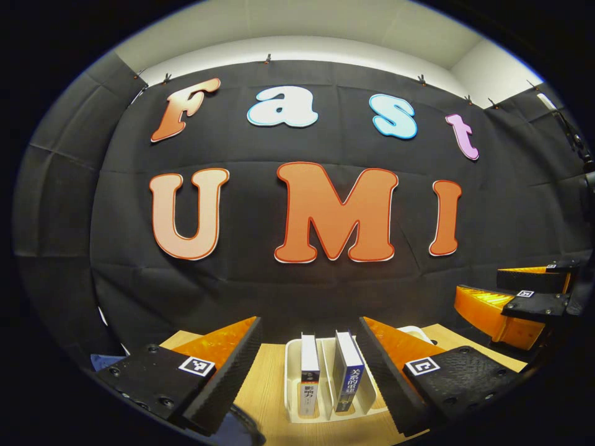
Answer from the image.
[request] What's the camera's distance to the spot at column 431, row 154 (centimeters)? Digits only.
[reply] 56.7
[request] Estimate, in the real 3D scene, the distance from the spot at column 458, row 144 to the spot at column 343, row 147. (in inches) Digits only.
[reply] 21.1
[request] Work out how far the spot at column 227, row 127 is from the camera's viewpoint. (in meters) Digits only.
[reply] 0.576
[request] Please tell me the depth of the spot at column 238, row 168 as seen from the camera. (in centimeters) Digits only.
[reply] 58.0
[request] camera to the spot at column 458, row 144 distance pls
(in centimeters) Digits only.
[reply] 56.0
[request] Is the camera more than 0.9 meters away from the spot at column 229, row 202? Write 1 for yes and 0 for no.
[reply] 0
